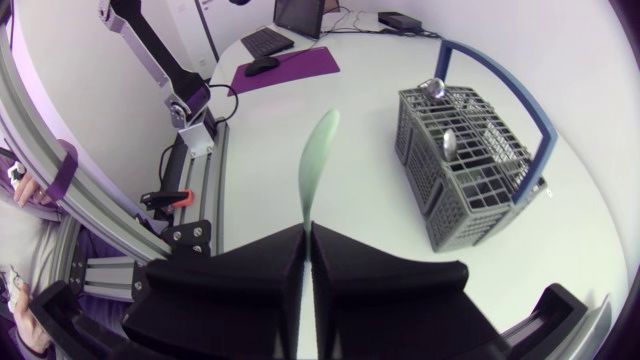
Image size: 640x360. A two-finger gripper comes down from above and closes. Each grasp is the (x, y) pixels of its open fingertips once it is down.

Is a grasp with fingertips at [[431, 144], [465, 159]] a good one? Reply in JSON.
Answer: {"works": true}

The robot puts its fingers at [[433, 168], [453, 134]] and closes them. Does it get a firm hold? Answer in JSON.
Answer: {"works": true}

